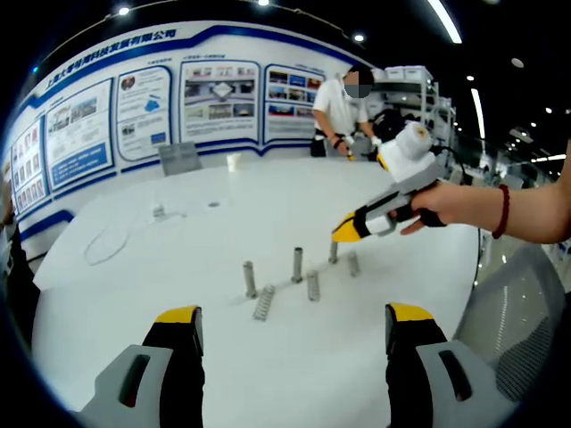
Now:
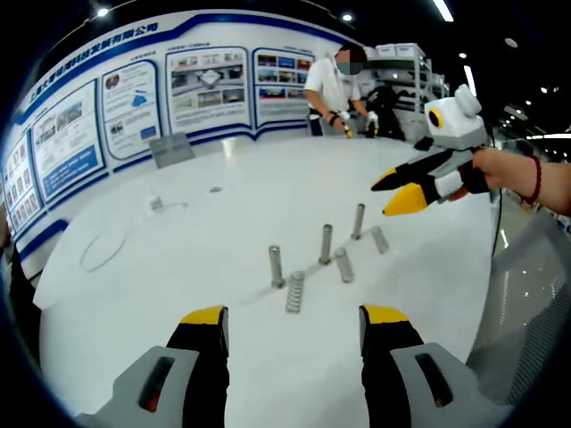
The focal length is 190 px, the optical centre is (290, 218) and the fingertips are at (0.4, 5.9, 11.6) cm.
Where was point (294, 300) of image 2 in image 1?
[262, 309]
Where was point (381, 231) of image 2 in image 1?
[356, 256]
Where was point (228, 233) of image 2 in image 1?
[218, 246]
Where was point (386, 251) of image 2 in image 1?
[358, 275]
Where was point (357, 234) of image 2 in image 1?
[334, 257]
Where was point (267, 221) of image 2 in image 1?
[253, 238]
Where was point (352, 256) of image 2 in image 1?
[322, 277]
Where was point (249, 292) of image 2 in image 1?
[228, 298]
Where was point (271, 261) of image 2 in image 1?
[245, 275]
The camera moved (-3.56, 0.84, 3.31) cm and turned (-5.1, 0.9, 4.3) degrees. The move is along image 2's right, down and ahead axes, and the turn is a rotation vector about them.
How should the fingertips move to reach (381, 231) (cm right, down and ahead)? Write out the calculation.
In image 1: (356, 256)
Lens distortion: too large to triangulate
Depth ≈ 28.6 cm
Right of the camera ≈ 14.9 cm
Down from the camera ≈ 2.1 cm
Offset = (right, down, depth) - fingertips = (14.9, 2.1, 28.6) - (0.4, 5.9, 11.6) = (14.5, -3.8, 17.0) cm
Between the fingers? no
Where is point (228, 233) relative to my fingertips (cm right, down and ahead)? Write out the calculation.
In image 1: (218, 246)
Lens distortion: too large to triangulate
Depth ≈ 31.7 cm
Right of the camera ≈ -10.7 cm
Down from the camera ≈ 2.5 cm
Offset = (right, down, depth) - fingertips = (-10.7, 2.5, 31.7) - (0.4, 5.9, 11.6) = (-11.1, -3.4, 20.1) cm
Between the fingers? no
